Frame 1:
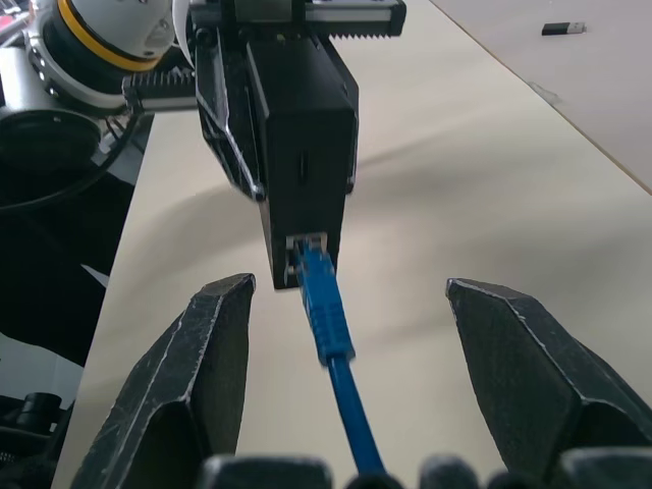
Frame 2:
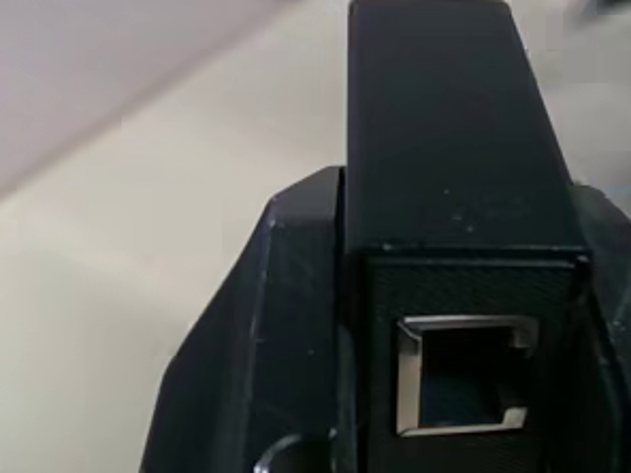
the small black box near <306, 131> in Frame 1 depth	0.097 m
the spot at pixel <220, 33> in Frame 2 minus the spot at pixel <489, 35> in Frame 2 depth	0.219 m
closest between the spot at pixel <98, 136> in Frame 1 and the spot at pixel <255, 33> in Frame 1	The spot at pixel <255, 33> in Frame 1
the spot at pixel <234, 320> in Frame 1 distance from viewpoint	0.083 m
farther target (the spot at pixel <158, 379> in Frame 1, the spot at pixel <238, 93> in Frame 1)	The spot at pixel <238, 93> in Frame 1
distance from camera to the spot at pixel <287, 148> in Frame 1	0.098 m
